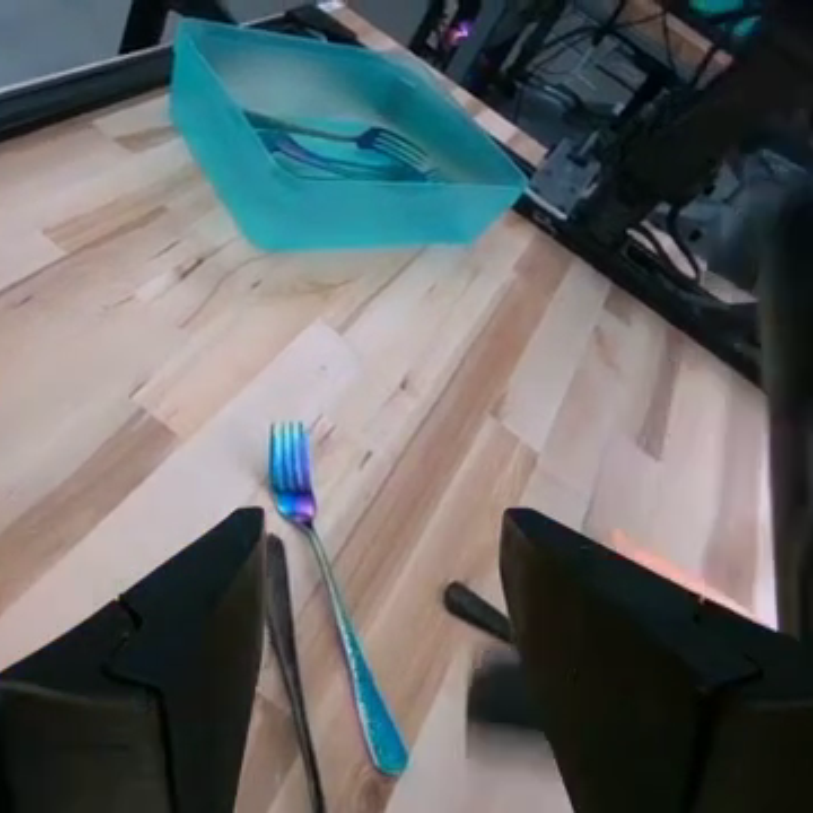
Does aligning the hand with the thin dark metal fork handle near x=285, y=662 involve moving right? (Y/N)
=> N.
Along the line the hand is pointing, how far ahead of the fingertips does the thin dark metal fork handle near x=285, y=662 lie (inches)? Just the number.
=> 6.9
I'd like to know the vertical offset, gripper frame, from my fingers' line to the thin dark metal fork handle near x=285, y=662. Report lengths in inches. Just the number. Use signs: + is up.
=> -6.4
